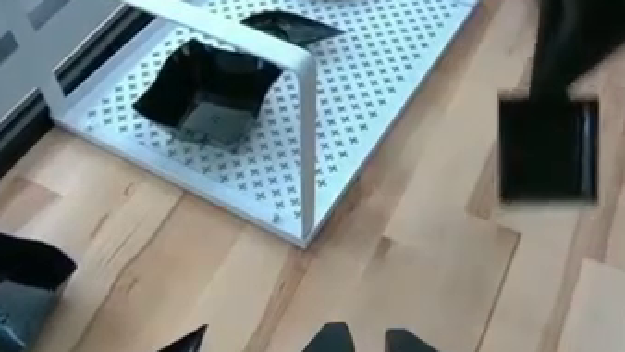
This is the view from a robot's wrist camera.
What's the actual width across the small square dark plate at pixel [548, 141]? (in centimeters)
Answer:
Approximately 5.0 cm.
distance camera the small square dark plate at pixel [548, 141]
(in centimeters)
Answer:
32.5 cm.
